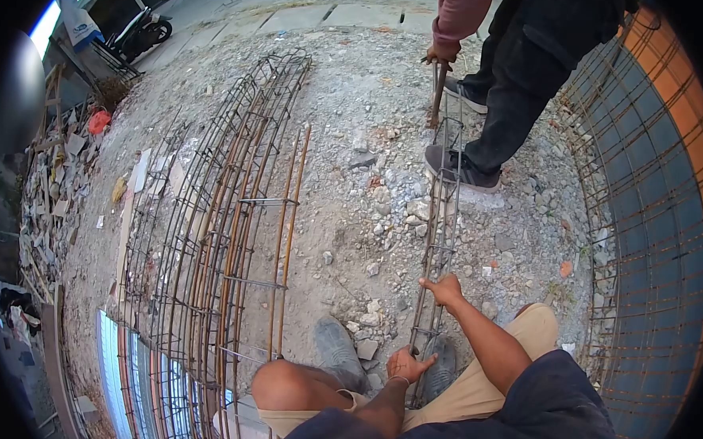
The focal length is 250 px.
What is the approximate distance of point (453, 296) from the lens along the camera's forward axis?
1.502 feet

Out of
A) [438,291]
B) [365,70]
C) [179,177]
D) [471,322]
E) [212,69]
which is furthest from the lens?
[212,69]

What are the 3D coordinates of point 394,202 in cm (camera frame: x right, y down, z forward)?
(13.6, -5.5, 76.6)

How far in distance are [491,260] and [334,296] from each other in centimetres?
49.9

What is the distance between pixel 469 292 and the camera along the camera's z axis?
25.69 inches

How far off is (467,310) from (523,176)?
615 mm

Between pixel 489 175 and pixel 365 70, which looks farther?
pixel 365 70

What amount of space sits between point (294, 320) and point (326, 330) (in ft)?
0.46

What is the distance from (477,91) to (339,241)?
75.1 centimetres

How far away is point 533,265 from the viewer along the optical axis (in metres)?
0.62

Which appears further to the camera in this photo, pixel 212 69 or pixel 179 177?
pixel 212 69

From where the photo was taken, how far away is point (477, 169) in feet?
2.06

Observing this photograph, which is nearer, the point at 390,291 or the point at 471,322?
the point at 471,322

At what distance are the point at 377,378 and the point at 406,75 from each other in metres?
1.22

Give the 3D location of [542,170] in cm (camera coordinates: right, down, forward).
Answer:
(72.6, -19.6, 70.9)

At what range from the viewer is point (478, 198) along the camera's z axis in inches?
28.56

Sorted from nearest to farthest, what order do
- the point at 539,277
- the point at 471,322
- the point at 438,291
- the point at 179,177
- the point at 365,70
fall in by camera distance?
the point at 471,322 < the point at 438,291 < the point at 539,277 < the point at 179,177 < the point at 365,70

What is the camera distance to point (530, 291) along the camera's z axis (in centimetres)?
60.0

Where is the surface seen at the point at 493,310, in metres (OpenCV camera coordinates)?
(0.409, 0.259, 0.584)

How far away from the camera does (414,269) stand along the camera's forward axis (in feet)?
2.29

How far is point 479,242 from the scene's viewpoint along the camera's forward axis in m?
0.69

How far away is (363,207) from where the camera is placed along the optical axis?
0.79 m

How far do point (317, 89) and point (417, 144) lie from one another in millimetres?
537
